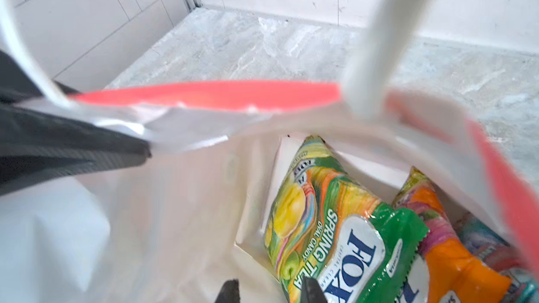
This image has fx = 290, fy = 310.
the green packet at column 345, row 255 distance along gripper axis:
7.5 cm
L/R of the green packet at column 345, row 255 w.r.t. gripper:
right
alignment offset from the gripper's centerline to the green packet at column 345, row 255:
5.2 cm right, 6.9 cm down
